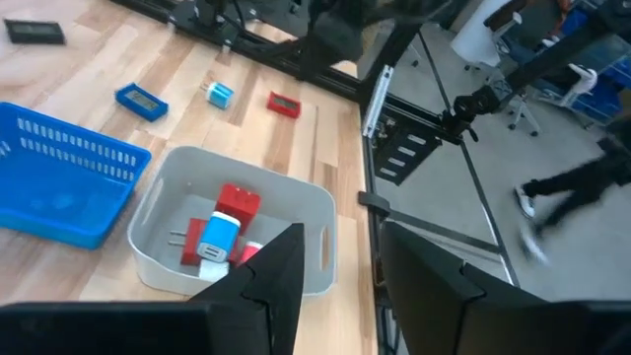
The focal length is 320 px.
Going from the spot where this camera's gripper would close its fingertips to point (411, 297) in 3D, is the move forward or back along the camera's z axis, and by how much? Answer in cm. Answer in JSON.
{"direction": "back", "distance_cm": 2.9}

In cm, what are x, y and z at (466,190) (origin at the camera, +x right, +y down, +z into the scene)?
(111.3, 7.4, 238.0)

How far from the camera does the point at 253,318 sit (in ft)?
0.160

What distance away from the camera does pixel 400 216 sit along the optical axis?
6.220ft

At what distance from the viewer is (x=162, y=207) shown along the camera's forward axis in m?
0.356

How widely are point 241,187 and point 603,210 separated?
13.283 feet

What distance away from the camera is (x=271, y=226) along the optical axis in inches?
16.69

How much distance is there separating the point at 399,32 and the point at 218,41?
1.183ft

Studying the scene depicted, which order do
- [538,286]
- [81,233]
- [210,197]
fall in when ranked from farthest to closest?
[538,286] → [210,197] → [81,233]

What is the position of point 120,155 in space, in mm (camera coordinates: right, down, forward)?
(-221, -29, 355)

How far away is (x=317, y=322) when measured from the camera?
0.371 metres

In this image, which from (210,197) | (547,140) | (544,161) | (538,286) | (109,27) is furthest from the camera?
(547,140)

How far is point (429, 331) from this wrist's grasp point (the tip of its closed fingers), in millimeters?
43

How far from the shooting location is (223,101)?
0.525 m

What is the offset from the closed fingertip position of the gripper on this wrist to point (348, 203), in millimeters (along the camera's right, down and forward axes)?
(39, 18, 409)

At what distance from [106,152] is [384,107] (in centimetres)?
56.6

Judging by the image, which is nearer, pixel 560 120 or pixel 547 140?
pixel 547 140

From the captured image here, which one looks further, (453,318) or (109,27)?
(109,27)

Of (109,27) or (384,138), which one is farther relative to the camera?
(384,138)

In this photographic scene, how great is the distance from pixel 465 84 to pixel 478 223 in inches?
90.93

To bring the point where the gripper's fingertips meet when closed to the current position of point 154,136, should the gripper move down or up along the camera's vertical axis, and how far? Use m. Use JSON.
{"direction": "up", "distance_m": 0.081}

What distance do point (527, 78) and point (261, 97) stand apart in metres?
0.541

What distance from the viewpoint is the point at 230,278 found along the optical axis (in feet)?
0.218

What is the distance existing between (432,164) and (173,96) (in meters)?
2.198

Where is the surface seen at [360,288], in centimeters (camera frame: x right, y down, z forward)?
(5.7, 14.3, 42.6)

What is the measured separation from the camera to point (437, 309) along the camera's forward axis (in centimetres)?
6.8

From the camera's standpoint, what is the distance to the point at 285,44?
0.666 m
